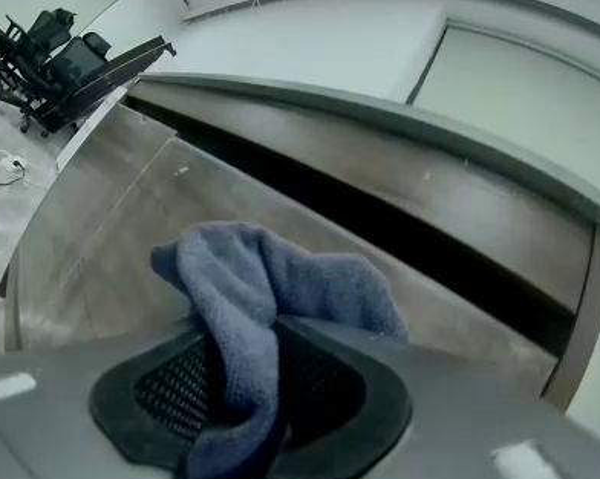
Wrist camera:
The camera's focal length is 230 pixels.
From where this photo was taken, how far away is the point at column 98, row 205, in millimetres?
232mm.
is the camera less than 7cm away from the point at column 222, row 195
No.
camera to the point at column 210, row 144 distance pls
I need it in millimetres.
209mm.
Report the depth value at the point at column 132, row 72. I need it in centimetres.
161.5cm.
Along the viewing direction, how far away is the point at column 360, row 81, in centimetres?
88.4cm.
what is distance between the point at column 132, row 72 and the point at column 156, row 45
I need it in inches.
17.2in.
